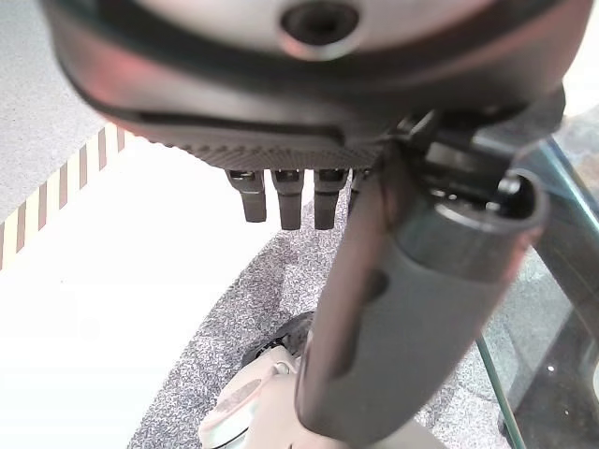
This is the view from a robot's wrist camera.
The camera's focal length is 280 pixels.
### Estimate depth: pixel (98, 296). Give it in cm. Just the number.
55.5

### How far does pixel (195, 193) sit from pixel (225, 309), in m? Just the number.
0.266

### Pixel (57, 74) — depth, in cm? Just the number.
68.0

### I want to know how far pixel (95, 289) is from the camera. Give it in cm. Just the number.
55.9

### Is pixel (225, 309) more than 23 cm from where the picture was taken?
yep

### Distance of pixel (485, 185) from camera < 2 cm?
nope

